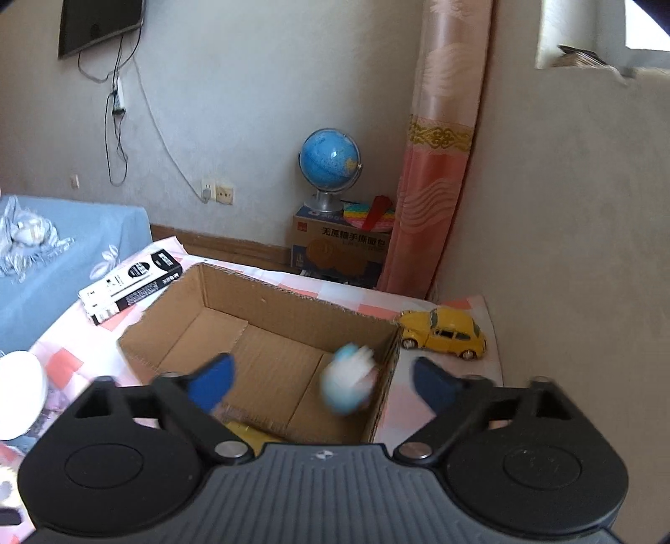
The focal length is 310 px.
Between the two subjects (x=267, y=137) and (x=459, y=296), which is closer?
(x=459, y=296)

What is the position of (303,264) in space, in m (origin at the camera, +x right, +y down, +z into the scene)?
(-0.083, -0.083, 1.119)

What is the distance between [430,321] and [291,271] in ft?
3.442

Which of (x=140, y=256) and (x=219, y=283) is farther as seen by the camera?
(x=140, y=256)

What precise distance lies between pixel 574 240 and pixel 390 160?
3.076 ft

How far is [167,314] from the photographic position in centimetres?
28.9

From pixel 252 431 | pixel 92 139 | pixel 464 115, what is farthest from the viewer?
pixel 92 139

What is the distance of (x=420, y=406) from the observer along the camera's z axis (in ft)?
0.947

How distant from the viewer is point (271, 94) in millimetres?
997

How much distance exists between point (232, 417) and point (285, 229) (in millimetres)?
1181

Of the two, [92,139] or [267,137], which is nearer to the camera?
[267,137]

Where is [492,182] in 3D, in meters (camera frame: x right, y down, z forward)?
(0.302, -0.192, 0.489)

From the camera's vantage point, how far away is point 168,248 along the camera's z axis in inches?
20.06

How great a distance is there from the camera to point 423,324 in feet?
1.141

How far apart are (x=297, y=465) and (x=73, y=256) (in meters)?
0.836

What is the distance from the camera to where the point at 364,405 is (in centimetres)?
26.6

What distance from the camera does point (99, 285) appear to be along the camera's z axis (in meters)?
0.357

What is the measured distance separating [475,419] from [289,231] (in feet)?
4.298

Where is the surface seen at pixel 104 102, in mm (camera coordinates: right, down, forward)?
(-1126, -941, 1072)

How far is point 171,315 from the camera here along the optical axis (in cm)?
29.6

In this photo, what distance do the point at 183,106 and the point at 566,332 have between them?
56.70 inches

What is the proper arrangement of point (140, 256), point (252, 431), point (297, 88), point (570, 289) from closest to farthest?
point (252, 431), point (570, 289), point (140, 256), point (297, 88)

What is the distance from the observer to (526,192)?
13.52 inches
